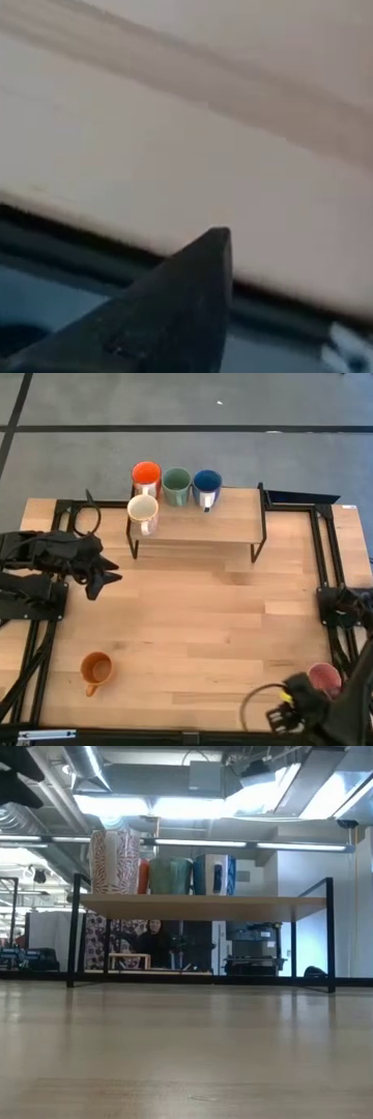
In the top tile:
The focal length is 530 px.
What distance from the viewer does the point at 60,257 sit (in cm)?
25.8

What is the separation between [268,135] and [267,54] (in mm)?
36

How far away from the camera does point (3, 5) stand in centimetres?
23.6

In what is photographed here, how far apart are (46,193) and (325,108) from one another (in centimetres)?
13.2

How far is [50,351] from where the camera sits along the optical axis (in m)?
0.062

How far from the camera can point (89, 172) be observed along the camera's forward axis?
0.818 feet

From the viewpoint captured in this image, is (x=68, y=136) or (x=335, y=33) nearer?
(x=335, y=33)

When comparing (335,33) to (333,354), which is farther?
(333,354)

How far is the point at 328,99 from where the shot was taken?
8.96 inches

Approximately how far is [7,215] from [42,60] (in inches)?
2.87

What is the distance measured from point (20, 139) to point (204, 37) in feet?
0.307

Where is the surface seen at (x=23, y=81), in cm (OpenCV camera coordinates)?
(-6.9, -4.6, 24.3)

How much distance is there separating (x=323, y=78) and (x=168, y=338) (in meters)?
0.184

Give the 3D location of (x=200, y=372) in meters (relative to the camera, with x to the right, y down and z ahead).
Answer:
(0.003, 0.028, 0.081)

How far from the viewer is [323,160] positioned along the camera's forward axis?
23.5 centimetres

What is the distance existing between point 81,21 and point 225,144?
0.265ft

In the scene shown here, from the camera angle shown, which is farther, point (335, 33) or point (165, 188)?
point (165, 188)

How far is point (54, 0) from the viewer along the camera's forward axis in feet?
0.764

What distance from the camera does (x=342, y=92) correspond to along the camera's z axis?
0.742ft

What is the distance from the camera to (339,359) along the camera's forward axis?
0.248 meters

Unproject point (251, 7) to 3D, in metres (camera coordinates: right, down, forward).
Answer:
(0.028, -0.078, 0.223)
